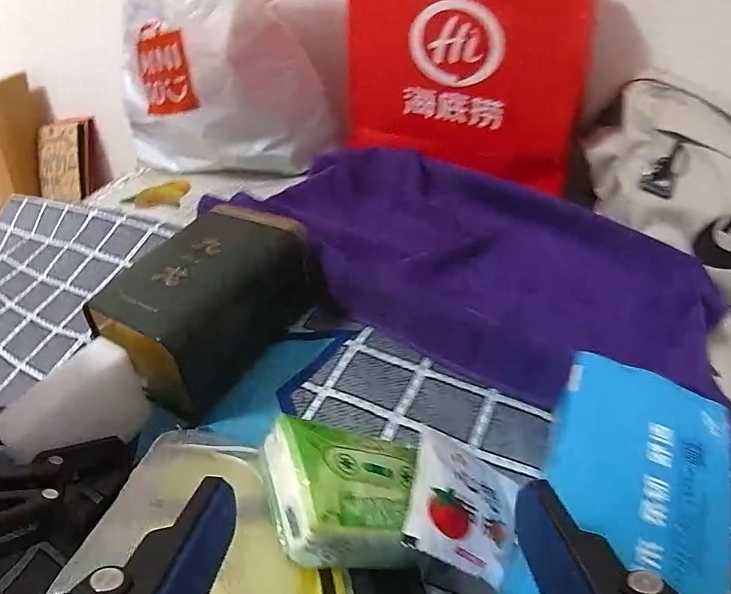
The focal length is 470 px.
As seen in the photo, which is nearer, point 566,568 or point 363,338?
point 566,568

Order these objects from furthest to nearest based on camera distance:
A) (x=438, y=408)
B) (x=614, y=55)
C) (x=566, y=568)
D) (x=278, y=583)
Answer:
(x=614, y=55)
(x=438, y=408)
(x=278, y=583)
(x=566, y=568)

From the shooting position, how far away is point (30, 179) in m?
0.778

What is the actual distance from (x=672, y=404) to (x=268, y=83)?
16.96 inches

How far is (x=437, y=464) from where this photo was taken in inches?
7.37

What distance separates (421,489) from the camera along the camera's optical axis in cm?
17.2

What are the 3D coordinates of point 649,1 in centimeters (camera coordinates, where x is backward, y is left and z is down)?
(-37.6, -30.2, -33.8)

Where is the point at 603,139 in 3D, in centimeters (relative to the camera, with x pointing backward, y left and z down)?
(-40.6, -23.0, -16.1)

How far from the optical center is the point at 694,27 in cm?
36.6

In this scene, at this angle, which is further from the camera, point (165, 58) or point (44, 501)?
point (165, 58)

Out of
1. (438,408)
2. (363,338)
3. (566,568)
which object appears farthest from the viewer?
(363,338)

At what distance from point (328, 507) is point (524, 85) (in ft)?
1.256

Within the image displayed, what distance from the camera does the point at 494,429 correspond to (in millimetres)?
240

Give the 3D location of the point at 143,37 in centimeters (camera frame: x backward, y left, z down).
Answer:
(-39.5, 22.4, -27.4)

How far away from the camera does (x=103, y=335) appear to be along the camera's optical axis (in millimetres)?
232

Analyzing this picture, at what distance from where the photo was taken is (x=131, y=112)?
0.484 m

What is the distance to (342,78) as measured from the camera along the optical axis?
20.34 inches

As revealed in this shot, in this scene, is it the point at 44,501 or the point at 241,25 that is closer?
the point at 44,501

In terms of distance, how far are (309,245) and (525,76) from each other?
0.256 meters

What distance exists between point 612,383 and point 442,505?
9.6cm

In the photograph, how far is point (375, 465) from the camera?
17.4 cm

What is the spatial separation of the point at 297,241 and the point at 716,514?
257mm

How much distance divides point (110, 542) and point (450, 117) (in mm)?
427
